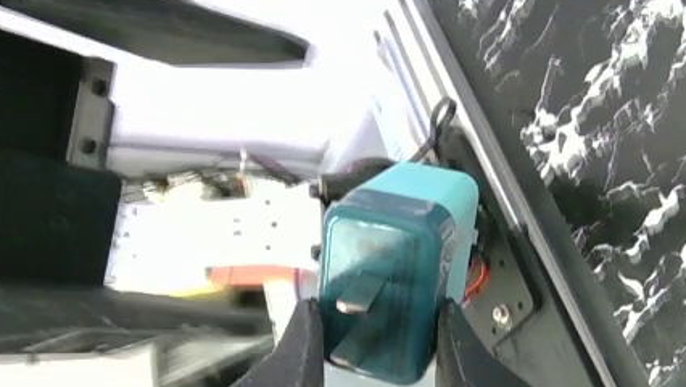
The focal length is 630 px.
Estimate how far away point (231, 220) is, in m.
0.477
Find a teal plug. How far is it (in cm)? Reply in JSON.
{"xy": [400, 231], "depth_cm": 12.2}
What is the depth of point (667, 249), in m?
0.392
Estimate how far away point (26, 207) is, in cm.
17.9
